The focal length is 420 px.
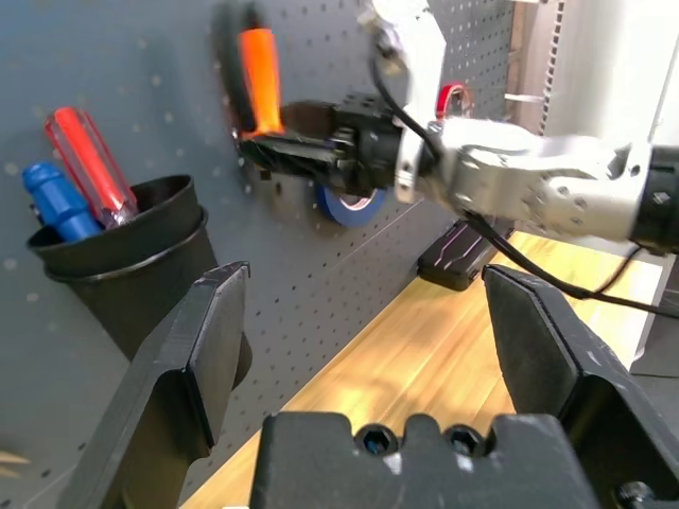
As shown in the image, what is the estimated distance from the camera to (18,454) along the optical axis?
0.889ft

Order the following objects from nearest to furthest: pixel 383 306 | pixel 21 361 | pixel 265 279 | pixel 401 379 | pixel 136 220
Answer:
pixel 136 220 → pixel 21 361 → pixel 265 279 → pixel 401 379 → pixel 383 306

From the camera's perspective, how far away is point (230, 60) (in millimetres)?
313

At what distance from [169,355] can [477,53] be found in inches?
26.14

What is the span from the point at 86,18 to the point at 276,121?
13.6 centimetres

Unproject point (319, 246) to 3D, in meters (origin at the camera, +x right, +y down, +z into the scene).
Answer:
(-0.019, -0.009, 0.450)

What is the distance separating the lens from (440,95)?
55.0cm

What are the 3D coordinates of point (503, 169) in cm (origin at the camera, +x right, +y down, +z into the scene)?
(10.5, -5.4, 26.3)

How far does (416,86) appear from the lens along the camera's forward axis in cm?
28.9

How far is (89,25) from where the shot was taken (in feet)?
0.79

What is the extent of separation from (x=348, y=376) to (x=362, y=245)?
15.8 cm

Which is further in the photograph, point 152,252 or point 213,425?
point 152,252

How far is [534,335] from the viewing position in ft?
0.30

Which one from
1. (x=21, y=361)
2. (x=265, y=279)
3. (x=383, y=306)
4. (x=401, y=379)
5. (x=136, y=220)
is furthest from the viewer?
(x=383, y=306)

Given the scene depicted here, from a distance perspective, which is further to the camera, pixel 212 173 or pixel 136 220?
pixel 212 173

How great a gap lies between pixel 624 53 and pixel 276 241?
80.6cm

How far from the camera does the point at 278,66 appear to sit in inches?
13.68

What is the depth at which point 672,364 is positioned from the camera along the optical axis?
1167 mm

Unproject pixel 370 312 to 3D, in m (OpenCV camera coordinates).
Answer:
(0.044, 0.078, 0.565)

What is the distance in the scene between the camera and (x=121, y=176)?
236mm

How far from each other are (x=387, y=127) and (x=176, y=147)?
15.2cm

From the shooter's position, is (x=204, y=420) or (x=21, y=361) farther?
(x=21, y=361)

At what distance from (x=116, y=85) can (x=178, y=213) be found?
0.392 feet
